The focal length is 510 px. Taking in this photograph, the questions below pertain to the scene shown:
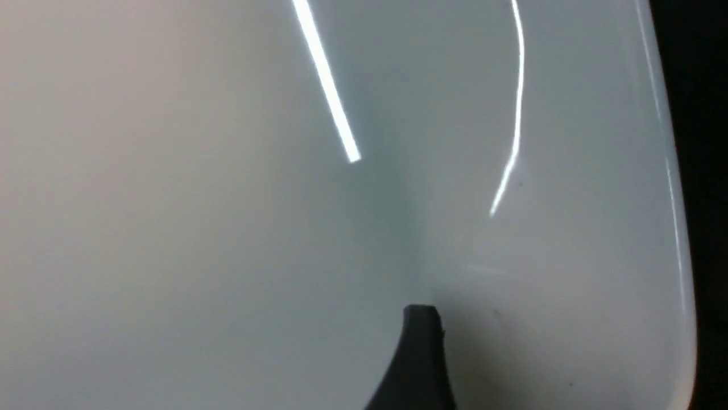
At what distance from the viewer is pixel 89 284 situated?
0.142 metres

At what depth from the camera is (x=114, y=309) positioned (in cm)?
14.2

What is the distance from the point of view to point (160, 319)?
141mm

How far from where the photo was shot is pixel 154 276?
139 mm

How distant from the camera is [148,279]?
0.140m

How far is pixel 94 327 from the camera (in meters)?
0.142
